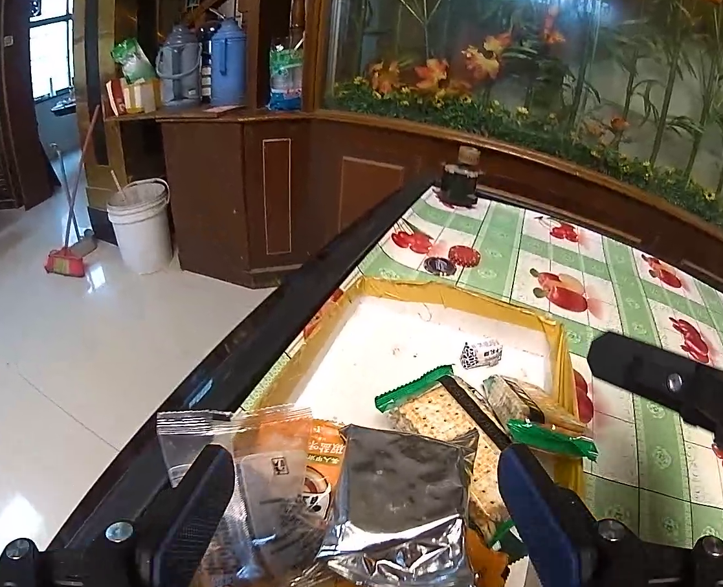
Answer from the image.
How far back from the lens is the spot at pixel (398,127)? approximately 123.9 centimetres
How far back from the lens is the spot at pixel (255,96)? approximately 135.1 centimetres
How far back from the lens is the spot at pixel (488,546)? approximately 16.0 centimetres
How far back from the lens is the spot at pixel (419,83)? approximately 120.3 centimetres
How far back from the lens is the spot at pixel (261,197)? approximately 146.1 centimetres
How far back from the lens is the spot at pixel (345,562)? approximately 13.6 centimetres
